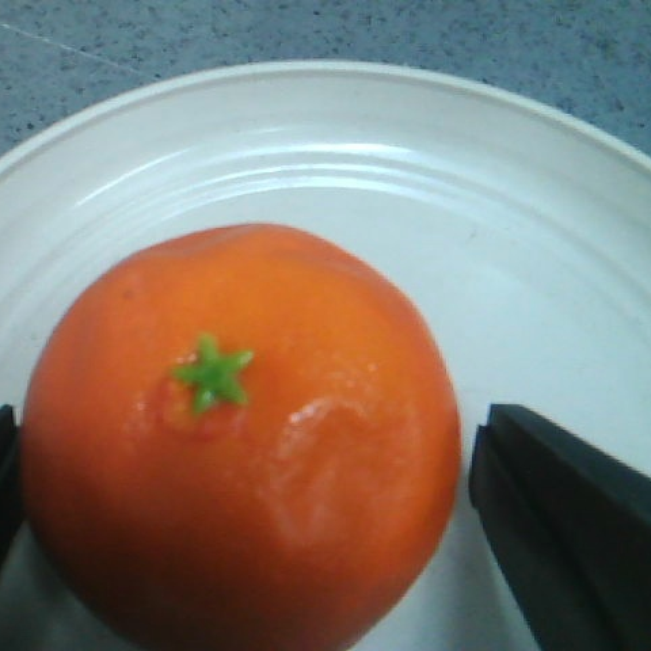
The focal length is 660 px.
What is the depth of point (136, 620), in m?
0.079
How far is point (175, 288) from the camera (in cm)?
8.9
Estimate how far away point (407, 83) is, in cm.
16.7
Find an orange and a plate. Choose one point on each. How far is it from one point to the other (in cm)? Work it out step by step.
Orange: at (242, 434), depth: about 7.6 cm
Plate: at (520, 231), depth: about 16.6 cm
Difference in the image plane: about 7.5 cm
Depth difference = 16.6 - 7.6 = 9.0 cm
Straight-line distance = sqrt(difference in the image plane^2 + depth difference^2) = sqrt(7.5^2 + 9.0^2) = 11.7 cm
